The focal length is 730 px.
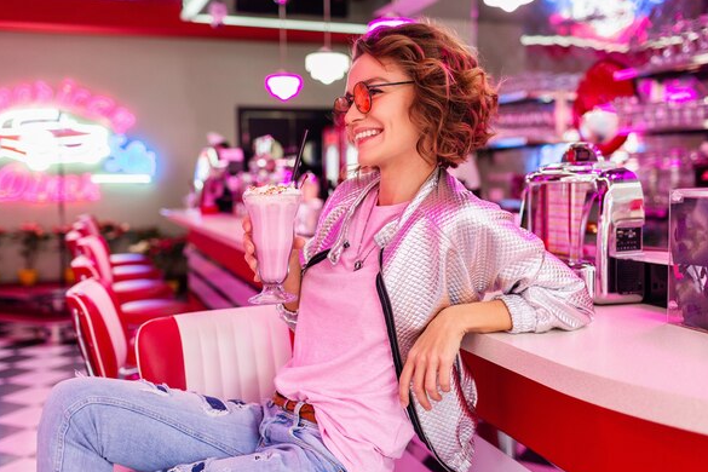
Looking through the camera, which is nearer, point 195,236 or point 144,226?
point 195,236

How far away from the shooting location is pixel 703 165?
14.6ft

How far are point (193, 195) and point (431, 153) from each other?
6.86m

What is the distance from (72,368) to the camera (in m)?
5.47

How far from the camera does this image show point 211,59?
31.1 ft

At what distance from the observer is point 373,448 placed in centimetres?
140

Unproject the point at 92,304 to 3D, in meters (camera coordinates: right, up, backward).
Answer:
(-0.77, -0.20, -2.14)

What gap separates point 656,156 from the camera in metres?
5.65

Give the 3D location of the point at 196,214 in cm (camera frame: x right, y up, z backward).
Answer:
(-145, 20, -669)

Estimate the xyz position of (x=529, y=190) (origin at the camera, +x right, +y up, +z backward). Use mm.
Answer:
(463, 120, -1917)

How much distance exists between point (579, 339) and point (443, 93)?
54 cm

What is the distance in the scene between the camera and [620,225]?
1734 mm

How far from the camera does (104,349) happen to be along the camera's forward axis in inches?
85.0

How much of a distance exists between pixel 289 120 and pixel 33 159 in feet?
10.8

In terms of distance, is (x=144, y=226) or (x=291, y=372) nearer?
(x=291, y=372)

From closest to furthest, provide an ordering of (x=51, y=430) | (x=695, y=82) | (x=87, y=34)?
(x=51, y=430)
(x=695, y=82)
(x=87, y=34)

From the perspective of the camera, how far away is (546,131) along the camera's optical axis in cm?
705

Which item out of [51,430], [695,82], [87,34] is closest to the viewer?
[51,430]

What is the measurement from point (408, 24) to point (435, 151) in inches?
10.7

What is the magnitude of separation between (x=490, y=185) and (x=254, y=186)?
6.96 m

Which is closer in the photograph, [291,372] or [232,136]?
[291,372]

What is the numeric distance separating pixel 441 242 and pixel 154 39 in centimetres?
864

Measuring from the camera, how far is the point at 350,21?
375 inches
